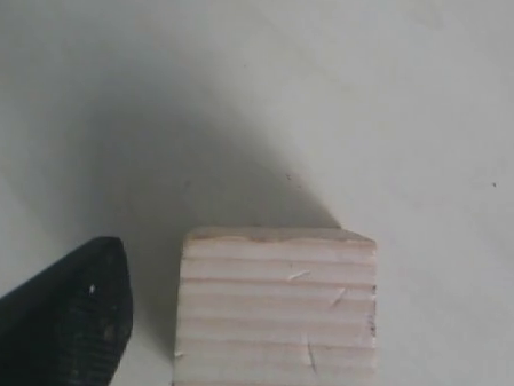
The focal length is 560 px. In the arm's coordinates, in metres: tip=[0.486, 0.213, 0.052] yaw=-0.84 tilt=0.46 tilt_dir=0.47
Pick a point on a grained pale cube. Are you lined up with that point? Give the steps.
Grained pale cube: pixel (276, 331)
Spot straight below the gripper: (329, 255)
Offset right in the image ≈ -0.014 m
Offset up in the image ≈ -0.018 m
Image right, in the arm's axes = (cos(yaw), sin(yaw)) = (cos(-0.84), sin(-0.84)) = (0.667, -0.745)
Image up, in the arm's axes = (-sin(yaw), cos(yaw)) = (0.745, 0.667)
Move = offset right · image right + offset up · image up = -0.014 · (0.667, -0.745) + (-0.018) · (0.745, 0.667) = (-0.023, -0.002) m
Target = tip + move = (0.486, 0.213) + (-0.023, -0.002) = (0.463, 0.211) m
Length of the move = √((-0.023)² + (-0.002)²) = 0.023 m
Lined up (within 0.02 m)? 0.023 ≥ 0.02, so no
